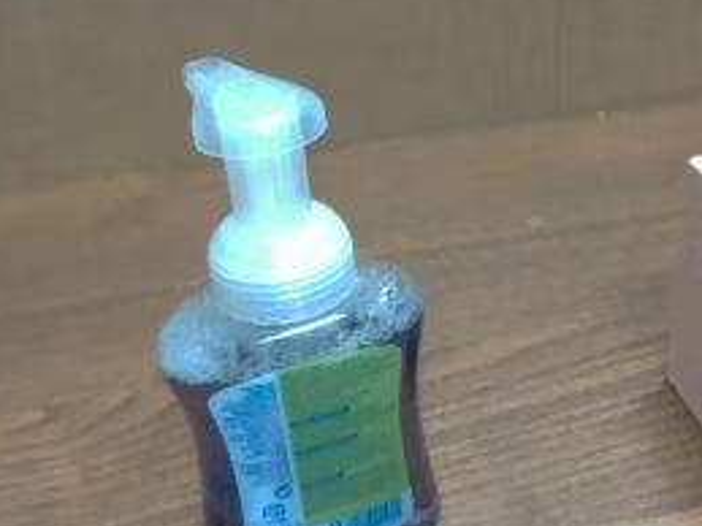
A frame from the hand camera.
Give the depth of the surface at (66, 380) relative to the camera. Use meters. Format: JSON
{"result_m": 0.419}
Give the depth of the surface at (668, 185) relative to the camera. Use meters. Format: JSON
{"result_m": 0.524}
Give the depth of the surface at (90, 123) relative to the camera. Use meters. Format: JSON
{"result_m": 0.598}
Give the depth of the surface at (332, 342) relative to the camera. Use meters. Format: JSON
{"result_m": 0.257}
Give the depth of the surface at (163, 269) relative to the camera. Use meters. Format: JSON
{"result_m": 0.501}
